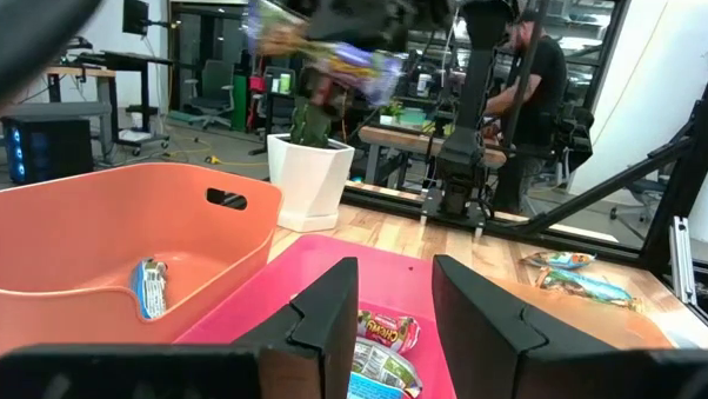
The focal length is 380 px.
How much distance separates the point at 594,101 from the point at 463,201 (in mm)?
3947

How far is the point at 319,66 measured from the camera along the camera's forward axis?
12.37 inches

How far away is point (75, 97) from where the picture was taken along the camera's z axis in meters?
3.52

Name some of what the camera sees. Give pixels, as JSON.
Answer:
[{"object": "person", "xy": [538, 74]}]

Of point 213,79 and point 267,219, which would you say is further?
point 213,79

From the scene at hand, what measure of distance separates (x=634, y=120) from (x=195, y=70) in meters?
5.13

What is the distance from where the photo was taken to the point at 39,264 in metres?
0.37

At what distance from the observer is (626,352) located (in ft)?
0.12

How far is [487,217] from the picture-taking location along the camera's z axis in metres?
0.81

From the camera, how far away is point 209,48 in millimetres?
4979

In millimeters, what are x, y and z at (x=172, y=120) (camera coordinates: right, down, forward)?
(-2318, -1004, 4924)

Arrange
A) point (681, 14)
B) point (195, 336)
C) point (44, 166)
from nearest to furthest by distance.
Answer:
point (195, 336) → point (44, 166) → point (681, 14)

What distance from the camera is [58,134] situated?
2.95 meters

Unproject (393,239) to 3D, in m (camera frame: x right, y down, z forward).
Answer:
(0.073, 0.074, 0.700)

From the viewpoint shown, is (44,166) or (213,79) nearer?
(44,166)

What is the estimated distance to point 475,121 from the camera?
0.70 meters

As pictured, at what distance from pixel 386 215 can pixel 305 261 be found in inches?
15.29

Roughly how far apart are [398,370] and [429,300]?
13.9 cm
